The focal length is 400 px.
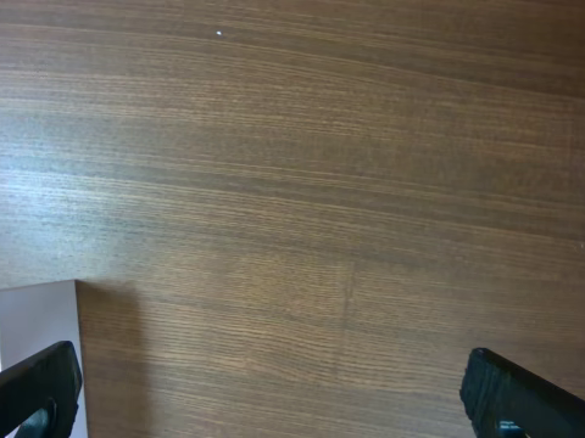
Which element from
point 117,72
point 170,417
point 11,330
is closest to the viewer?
point 11,330

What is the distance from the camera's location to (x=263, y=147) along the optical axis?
1.103 ft

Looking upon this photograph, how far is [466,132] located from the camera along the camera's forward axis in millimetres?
334

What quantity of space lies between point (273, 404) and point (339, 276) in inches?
4.61

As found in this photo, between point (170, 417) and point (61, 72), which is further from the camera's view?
point (61, 72)

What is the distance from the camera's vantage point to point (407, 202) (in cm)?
33.1

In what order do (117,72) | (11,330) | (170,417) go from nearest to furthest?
(11,330), (170,417), (117,72)

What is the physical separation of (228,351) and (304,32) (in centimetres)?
28.0

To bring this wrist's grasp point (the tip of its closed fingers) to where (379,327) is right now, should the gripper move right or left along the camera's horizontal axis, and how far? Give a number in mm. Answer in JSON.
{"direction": "right", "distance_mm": 74}

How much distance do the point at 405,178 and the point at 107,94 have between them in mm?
268

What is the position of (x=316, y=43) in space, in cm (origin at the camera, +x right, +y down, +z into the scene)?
(2.0, -15.2, 34.1)

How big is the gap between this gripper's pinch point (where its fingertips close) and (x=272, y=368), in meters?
0.245

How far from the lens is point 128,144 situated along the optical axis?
339 mm

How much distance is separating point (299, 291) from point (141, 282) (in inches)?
5.24

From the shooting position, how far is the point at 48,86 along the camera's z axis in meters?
0.344

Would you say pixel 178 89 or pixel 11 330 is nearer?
pixel 11 330

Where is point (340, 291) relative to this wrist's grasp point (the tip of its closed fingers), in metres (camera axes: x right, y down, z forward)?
(0.043, 0.025, 0.232)

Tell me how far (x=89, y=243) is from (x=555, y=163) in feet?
1.301

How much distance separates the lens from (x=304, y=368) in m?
0.323

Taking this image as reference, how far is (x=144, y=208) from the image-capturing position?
1.097ft

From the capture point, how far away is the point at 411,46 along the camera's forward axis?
340mm

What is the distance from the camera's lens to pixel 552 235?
0.327m

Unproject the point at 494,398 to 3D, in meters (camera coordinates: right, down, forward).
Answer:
(0.042, 0.037, 0.083)

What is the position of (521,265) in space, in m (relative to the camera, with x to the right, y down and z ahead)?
(0.185, 0.038, 0.325)

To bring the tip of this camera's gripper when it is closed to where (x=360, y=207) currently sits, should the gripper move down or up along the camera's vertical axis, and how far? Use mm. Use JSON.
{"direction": "up", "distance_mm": 44}
